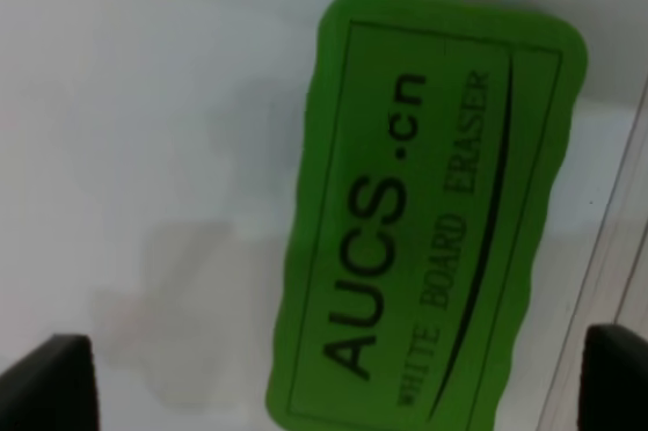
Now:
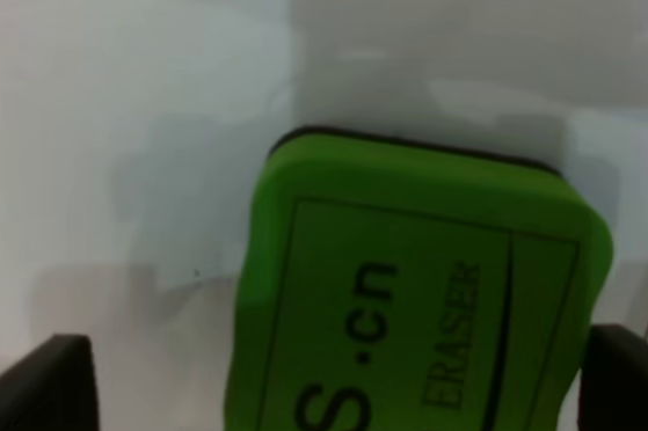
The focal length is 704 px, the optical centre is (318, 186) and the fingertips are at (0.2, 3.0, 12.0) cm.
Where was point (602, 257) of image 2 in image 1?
[579, 64]
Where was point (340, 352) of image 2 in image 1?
[383, 149]
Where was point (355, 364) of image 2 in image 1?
[394, 158]
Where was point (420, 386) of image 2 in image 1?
[442, 175]
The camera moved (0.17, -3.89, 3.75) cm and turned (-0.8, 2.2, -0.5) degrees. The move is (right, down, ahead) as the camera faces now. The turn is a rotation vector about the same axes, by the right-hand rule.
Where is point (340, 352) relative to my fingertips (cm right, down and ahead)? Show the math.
Same point in image 1: (383, 149)
Lens distortion: small
Without the rotation = (383, 149) rotated by (0.8, -2.2, 0.5) degrees = (356, 140)
Shift in y = 140 - 352 = -212 px
Pixels from centre = 140 - 186 = -46 px
Depth = (focal length × move down - pixels from centre × move ahead) / shift = (704 × (-3.89) - (-46) × 3.75) / (-212) = (-2738.56 - (-172.5)) / (-212) = -2566.06 / (-212) = 12.1 cm
Right of the camera = (x - centre x) × depth / focal length = (340 - 318) × 12.1 / 704 = 0.4 cm
Down from the camera = (y - centre y) × depth / focal length = (352 - 186) × 12.1 / 704 = 2.9 cm
Offset = (right, down, depth) - fingertips = (0.4, 2.9, 12.1) - (0.2, 3.0, 12.0) = (0.2, -0.1, 0.1) cm
Is that point where the fingertips would close? yes
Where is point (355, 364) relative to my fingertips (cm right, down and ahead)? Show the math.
Same point in image 1: (394, 158)
Lens distortion: small
Without the rotation = (394, 158) rotated by (0.8, -2.2, 0.5) degrees = (367, 149)
Shift in y = 149 - 364 = -215 px
Pixels from centre = 149 - 186 = -37 px
Depth = (focal length × move down - pixels from centre × move ahead) / shift = (704 × (-3.89) - (-37) × 3.75) / (-215) = (-2738.56 - (-138.75)) / (-215) = -2599.81 / (-215) = 12.1 cm
Right of the camera = (x - centre x) × depth / focal length = (355 - 318) × 12.1 / 704 = 0.6 cm
Down from the camera = (y - centre y) × depth / focal length = (364 - 186) × 12.1 / 704 = 3.1 cm
Offset = (right, down, depth) - fingertips = (0.6, 3.1, 12.1) - (0.2, 3.0, 12.0) = (0.4, 0.1, 0.1) cm
Is that point where the fingertips would close? yes
